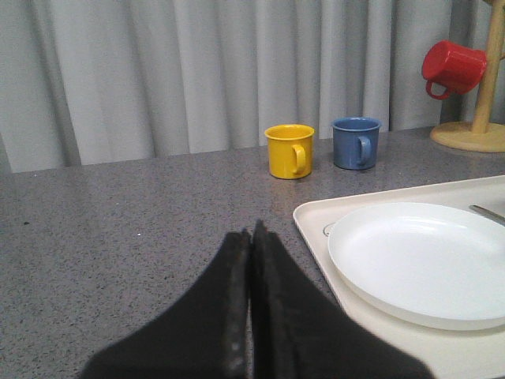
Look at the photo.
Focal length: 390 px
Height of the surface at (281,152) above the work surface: 0.04 m
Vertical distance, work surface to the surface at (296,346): 0.19 m
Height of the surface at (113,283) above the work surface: 0.00 m
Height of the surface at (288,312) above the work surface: 0.18 m
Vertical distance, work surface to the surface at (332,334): 0.19 m
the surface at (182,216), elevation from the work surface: 0.00 m
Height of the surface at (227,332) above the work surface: 0.19 m
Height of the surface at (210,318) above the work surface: 0.19 m
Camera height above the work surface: 0.24 m
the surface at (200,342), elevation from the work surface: 0.19 m
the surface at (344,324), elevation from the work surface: 0.18 m
